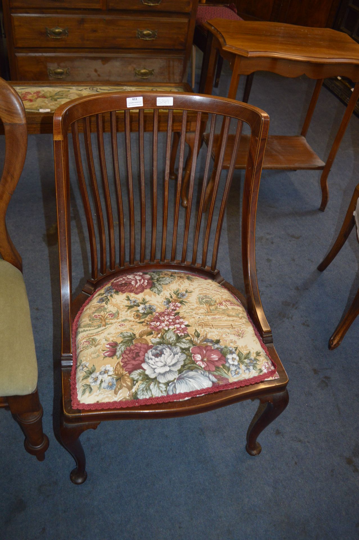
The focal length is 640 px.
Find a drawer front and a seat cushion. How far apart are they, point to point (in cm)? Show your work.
Drawer front: pixel (100, 32), depth ≈ 256.7 cm
Seat cushion: pixel (162, 342), depth ≈ 145.1 cm
Gap across the image ≈ 114.8 cm
Depth gap = 256.7 - 145.1 = 111.6 cm
Distance = √(gap across the image² + depth gap²) = √(114.8² + 111.6²) = 160.1 cm
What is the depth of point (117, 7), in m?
2.50
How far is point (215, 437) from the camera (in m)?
1.75
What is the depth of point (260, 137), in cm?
146.8
